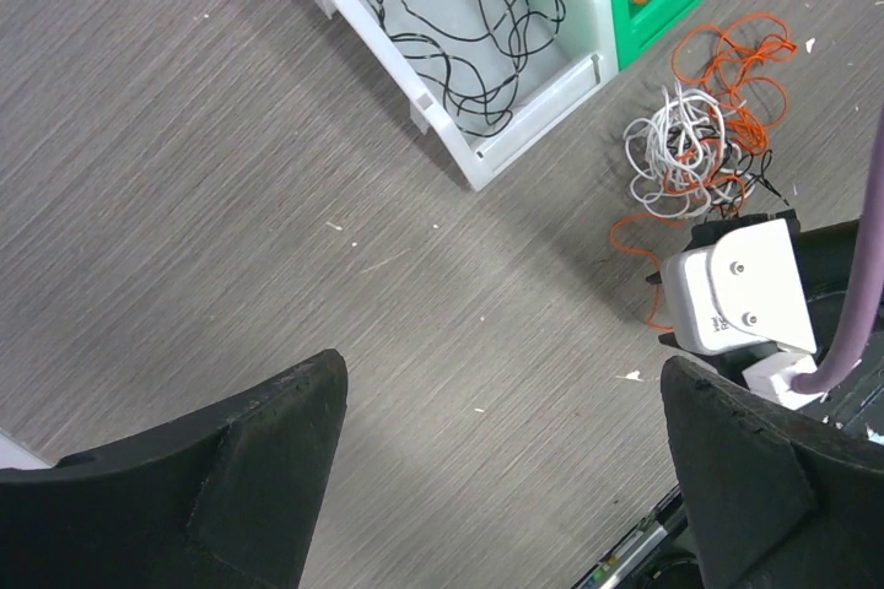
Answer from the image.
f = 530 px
For the fingertips to be even with the white bin at pixel x=506, y=135, the arm must advance 19.9 cm.
